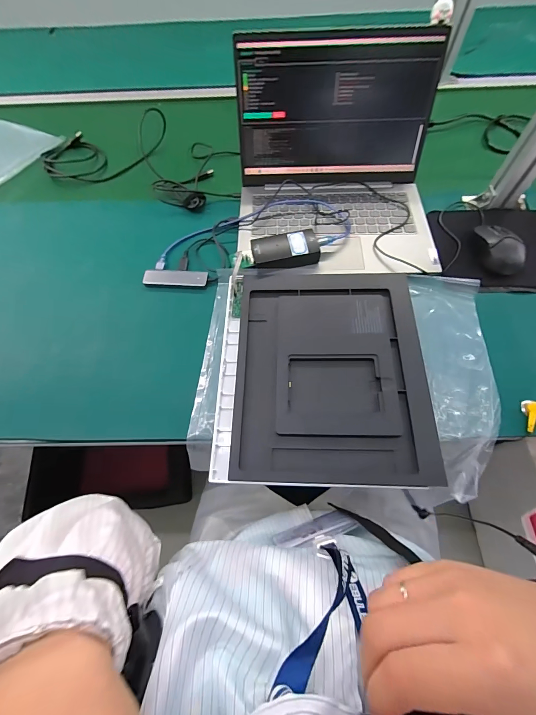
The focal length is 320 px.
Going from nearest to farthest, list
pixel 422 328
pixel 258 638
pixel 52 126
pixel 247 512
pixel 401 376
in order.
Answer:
pixel 258 638 → pixel 401 376 → pixel 422 328 → pixel 247 512 → pixel 52 126

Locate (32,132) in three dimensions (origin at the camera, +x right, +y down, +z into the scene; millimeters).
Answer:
(-549, -525, 737)

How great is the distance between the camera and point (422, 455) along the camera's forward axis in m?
0.37

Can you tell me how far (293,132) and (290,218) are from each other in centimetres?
14.6

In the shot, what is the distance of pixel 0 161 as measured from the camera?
70.5 cm

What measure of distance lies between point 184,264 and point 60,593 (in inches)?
18.66

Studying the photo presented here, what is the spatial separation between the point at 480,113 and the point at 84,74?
1.50m

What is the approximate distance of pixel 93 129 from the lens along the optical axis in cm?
73.9

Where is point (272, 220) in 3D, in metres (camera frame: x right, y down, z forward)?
(0.009, -0.244, 0.562)

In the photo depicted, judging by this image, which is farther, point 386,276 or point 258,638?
point 386,276

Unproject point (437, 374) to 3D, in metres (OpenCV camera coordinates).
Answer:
(0.234, 0.024, 0.436)

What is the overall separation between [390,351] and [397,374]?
1.34 inches

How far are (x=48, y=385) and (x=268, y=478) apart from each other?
0.36m

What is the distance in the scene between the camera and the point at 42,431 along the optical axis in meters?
0.46

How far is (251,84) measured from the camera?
0.51m

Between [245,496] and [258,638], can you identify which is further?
[245,496]

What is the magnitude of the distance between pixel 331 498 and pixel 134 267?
0.53 metres

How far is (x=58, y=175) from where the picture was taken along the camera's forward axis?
681 mm

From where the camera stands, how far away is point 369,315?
45.2 cm

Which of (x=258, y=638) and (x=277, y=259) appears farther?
(x=277, y=259)

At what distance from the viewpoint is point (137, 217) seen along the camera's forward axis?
1.935 ft

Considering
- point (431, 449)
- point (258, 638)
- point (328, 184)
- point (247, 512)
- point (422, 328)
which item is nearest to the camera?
point (258, 638)

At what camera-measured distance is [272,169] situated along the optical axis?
23.26 inches
